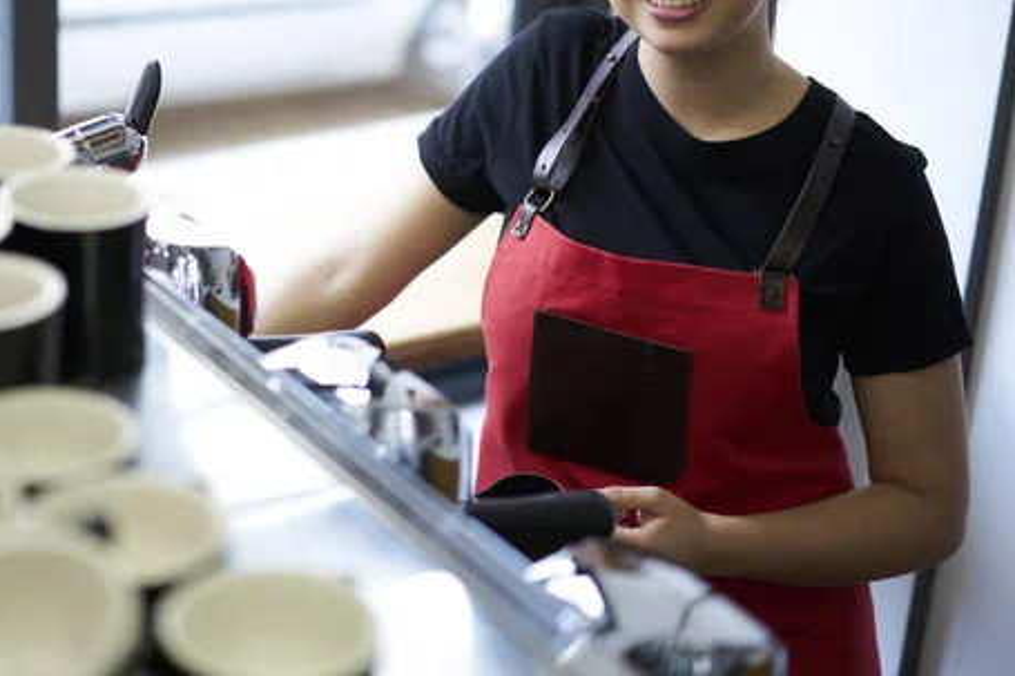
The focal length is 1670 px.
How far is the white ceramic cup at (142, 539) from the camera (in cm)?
84.4
